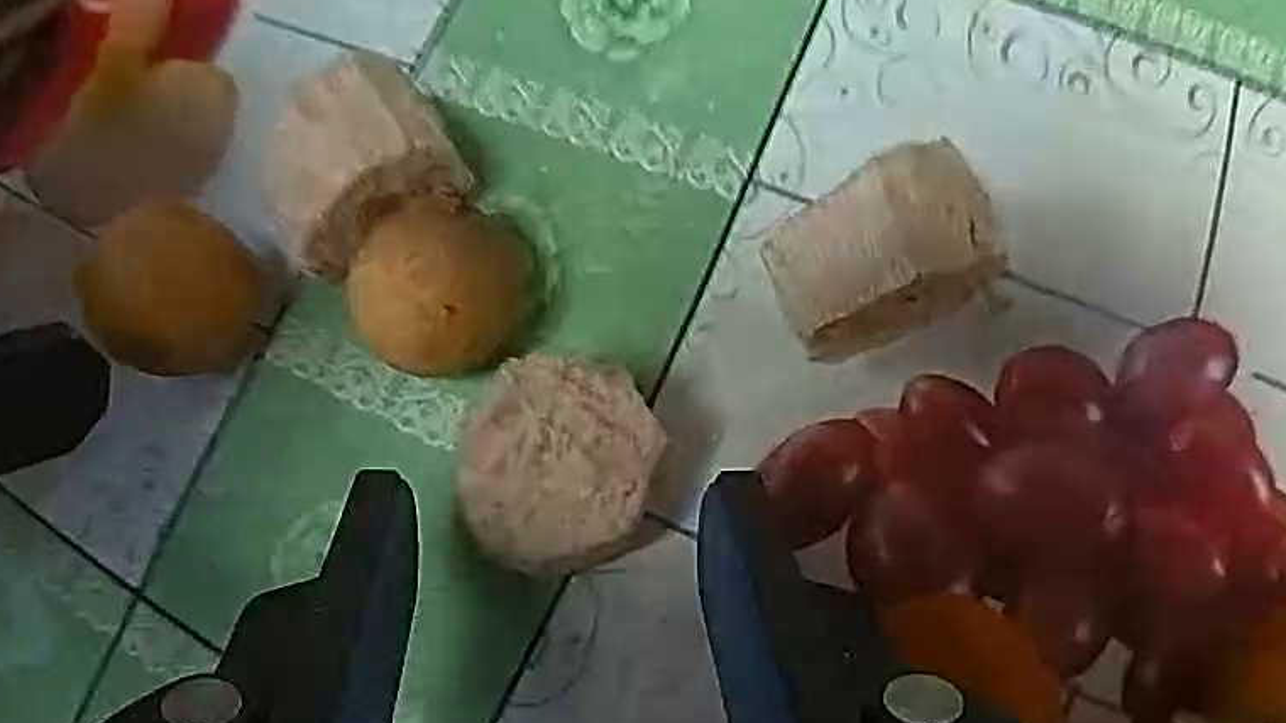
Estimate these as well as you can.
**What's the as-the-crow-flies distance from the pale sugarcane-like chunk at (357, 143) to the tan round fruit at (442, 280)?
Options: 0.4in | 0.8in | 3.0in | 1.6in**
0.8in

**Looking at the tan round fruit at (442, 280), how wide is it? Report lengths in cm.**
2.3cm.

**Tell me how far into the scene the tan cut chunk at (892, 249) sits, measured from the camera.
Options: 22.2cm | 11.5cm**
11.5cm

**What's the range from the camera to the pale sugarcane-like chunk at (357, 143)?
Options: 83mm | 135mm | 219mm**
135mm

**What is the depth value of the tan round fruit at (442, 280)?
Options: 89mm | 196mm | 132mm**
132mm

